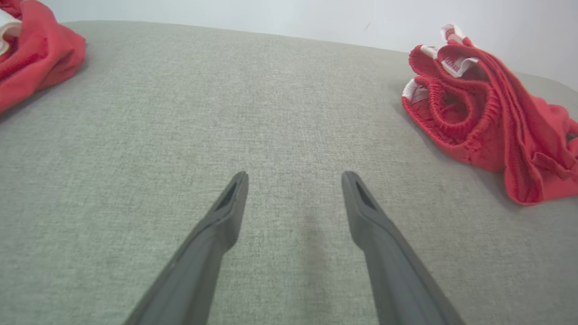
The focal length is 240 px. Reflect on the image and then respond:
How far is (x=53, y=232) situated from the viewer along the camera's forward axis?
12.4cm

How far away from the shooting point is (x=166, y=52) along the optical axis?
0.271 meters

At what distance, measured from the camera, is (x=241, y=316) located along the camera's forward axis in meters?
0.113

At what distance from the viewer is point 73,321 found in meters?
0.103

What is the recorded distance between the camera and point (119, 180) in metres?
0.148

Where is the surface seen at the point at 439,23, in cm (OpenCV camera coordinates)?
(37.3, -34.7, 56.9)

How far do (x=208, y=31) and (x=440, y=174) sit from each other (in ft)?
1.127

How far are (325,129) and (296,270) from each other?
0.390 ft

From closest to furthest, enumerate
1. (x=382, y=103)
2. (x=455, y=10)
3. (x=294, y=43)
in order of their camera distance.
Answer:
1. (x=382, y=103)
2. (x=294, y=43)
3. (x=455, y=10)

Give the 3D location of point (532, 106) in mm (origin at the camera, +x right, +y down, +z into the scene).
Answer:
(184, -43, 166)

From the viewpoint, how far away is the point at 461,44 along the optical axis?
0.622 ft

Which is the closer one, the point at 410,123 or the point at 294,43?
the point at 410,123

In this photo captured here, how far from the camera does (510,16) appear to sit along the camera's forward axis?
0.562 m

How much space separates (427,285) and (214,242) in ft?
0.209

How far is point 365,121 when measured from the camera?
216 millimetres

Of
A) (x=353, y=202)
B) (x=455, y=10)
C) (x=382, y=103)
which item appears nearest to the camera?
(x=353, y=202)

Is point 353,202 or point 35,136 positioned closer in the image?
point 353,202

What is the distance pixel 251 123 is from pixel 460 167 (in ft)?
0.595

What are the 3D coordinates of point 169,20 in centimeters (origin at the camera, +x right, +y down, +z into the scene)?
(-27.6, -32.7, 54.2)

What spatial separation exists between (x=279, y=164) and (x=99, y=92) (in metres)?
0.174

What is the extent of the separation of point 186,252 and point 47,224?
121 millimetres

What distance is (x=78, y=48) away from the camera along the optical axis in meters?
0.219

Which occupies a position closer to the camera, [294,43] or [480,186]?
[480,186]
